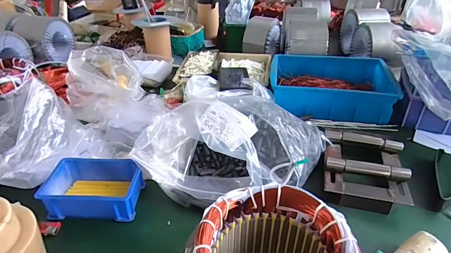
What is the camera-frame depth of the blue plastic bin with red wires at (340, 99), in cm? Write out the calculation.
Opposite edges: (270, 85), (402, 92)
True size across the view ≈ 33.6 cm
Size in the image = √((402 - 270)² + (92 - 85)²) = 132 px
Focal length ≈ 310 px
Depth = focal length · true size / size in the image = 310 · 33.6 / 132 = 78.9 cm
